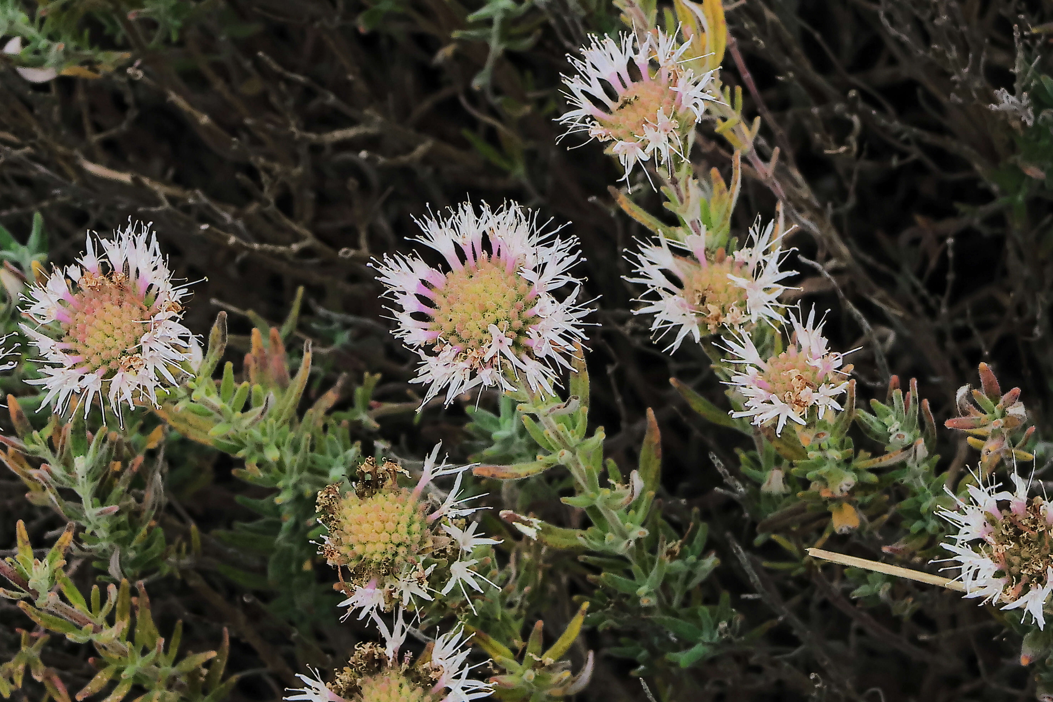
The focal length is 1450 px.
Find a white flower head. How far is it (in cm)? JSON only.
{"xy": [486, 302], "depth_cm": 24.9}
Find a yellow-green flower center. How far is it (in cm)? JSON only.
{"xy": [483, 306], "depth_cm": 24.9}
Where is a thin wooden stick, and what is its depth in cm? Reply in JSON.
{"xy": [888, 569], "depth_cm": 26.1}
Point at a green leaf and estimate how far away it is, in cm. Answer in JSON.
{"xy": [651, 455], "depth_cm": 27.8}
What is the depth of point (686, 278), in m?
0.259
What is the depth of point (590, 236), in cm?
35.9
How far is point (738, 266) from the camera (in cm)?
25.6
